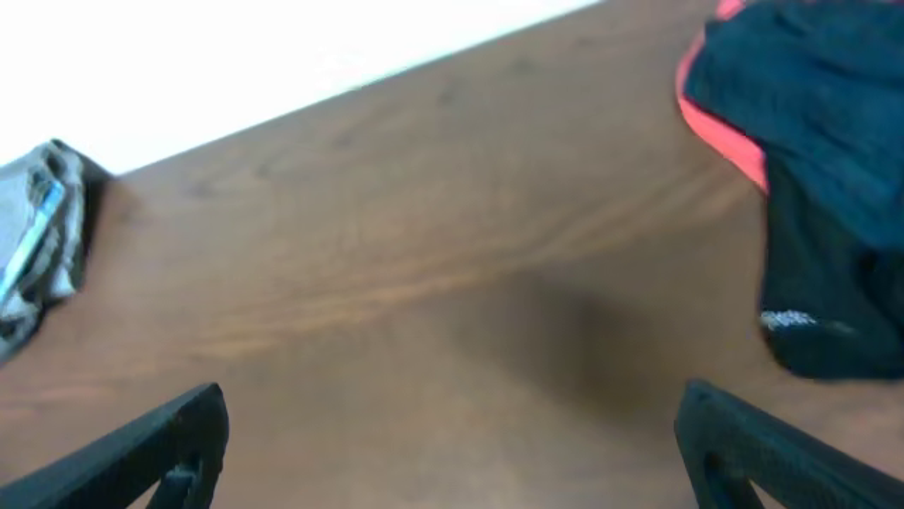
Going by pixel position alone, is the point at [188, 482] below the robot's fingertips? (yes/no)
Yes.

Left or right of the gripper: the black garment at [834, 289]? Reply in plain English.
That's right.

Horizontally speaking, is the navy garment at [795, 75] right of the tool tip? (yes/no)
Yes.

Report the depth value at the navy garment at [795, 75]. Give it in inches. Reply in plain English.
Approximately 12.5 inches.

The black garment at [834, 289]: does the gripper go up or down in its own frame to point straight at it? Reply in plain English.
Move the gripper down.

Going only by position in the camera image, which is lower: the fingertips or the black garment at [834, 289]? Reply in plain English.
The fingertips are lower in the camera image.

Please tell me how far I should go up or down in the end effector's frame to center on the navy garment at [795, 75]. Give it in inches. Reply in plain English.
2.0 inches up in the wrist view.

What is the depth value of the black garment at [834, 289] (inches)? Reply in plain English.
That's 11.3 inches.

